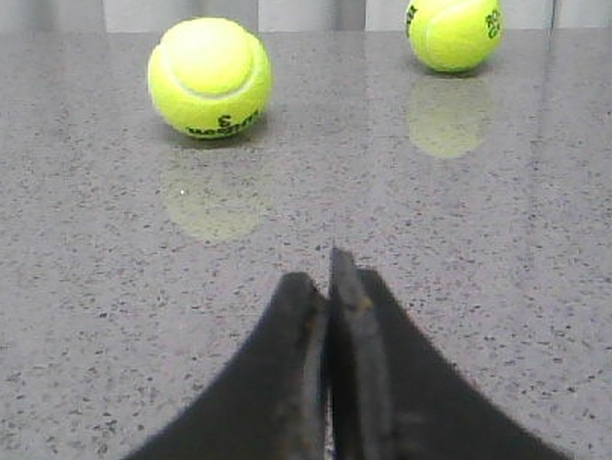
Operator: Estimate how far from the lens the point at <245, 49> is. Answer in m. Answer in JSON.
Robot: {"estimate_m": 0.399}
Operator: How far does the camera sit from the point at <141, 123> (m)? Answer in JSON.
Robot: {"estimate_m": 0.460}
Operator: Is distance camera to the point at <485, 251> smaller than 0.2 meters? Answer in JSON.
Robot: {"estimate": false}
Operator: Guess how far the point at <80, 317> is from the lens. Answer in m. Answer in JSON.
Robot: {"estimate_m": 0.283}
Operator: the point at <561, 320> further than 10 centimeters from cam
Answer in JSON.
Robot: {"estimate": true}
